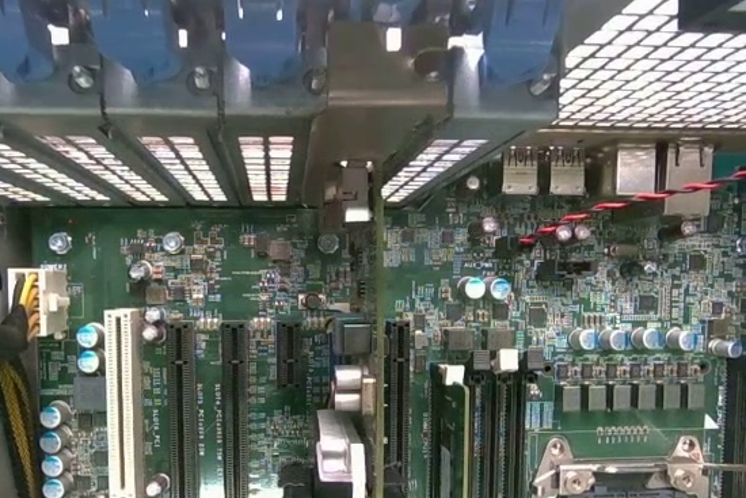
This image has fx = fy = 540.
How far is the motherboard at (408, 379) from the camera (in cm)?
21.6
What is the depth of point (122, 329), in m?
0.189
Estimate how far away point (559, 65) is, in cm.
9.7
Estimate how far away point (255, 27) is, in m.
0.083
